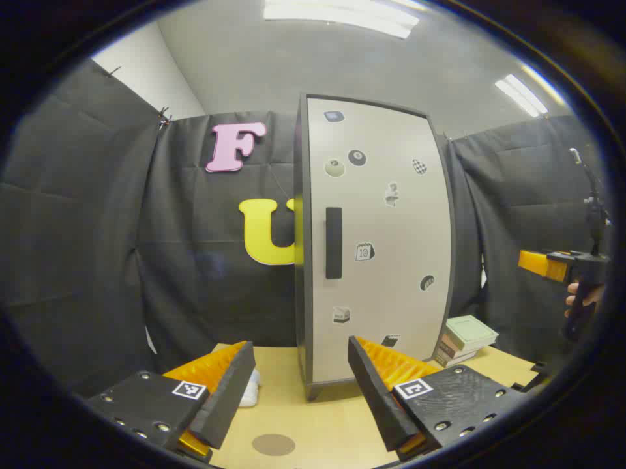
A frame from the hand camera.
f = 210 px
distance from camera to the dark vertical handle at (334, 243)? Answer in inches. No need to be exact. 16
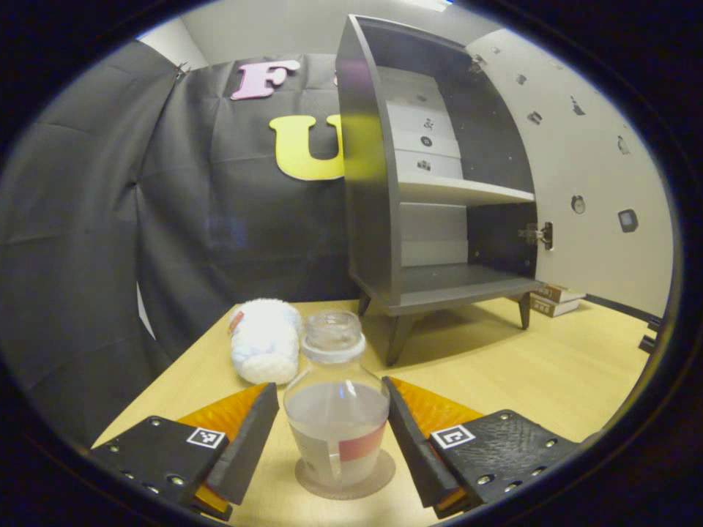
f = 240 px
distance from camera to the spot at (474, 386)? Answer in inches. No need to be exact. 12
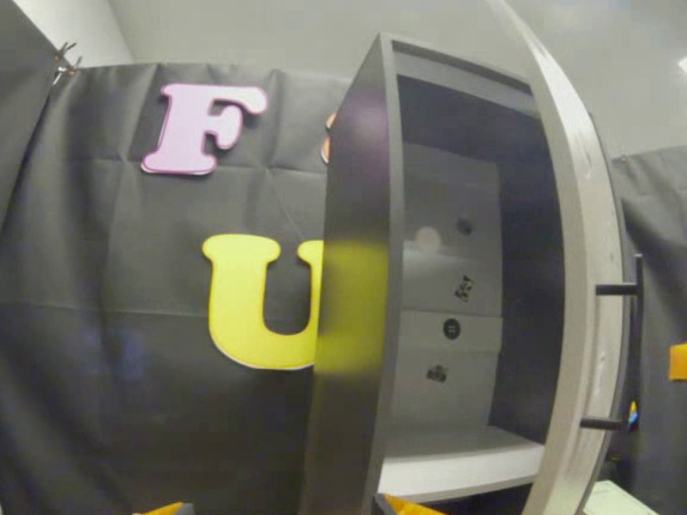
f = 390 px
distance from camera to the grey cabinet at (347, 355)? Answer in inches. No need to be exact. 19
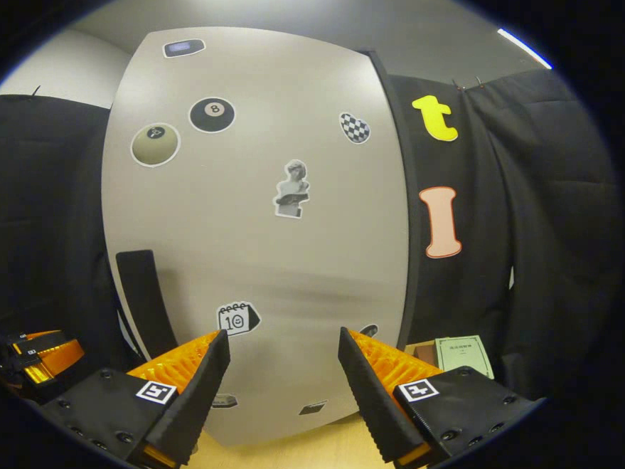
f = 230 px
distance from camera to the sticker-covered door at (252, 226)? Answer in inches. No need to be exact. 10
